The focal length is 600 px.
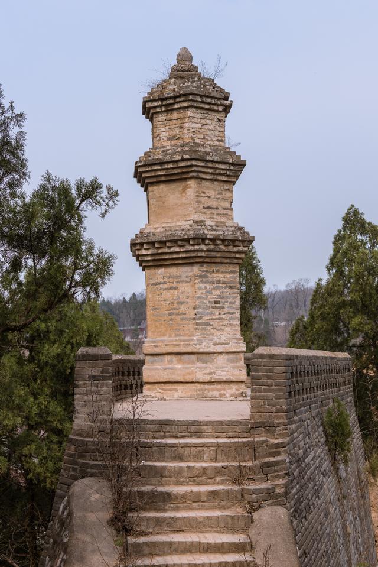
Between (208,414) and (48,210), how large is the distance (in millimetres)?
4811

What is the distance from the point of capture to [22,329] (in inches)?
442

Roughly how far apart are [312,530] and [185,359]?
14.4 ft

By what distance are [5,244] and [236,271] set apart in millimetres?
4380

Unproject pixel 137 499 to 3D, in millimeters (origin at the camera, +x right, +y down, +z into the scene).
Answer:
(-557, 2352, 6559)

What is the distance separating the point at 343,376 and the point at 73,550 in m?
7.86

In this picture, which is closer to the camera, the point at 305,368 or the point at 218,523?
the point at 218,523

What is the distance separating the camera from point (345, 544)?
952 cm

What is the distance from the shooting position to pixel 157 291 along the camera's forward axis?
38.3 ft

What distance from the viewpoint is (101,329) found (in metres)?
16.3

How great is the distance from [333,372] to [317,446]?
2.44 metres

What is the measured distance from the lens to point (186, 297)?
11.5 m

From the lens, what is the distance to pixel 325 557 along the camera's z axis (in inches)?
311

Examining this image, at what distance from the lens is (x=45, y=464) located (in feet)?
46.5

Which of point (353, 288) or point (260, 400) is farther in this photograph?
point (353, 288)

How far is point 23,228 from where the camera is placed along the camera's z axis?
10391 mm

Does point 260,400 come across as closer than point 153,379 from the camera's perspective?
Yes

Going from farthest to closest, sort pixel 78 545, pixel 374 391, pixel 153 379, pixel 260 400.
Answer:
pixel 374 391
pixel 153 379
pixel 260 400
pixel 78 545

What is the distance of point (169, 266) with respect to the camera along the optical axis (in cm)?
1165

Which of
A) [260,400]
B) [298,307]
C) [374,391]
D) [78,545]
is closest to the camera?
[78,545]

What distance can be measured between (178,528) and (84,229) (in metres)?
6.17

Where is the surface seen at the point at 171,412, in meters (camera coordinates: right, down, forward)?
(-0.25, 1.81, 8.47)

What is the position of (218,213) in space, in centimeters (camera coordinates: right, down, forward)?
(59, -138, 1184)
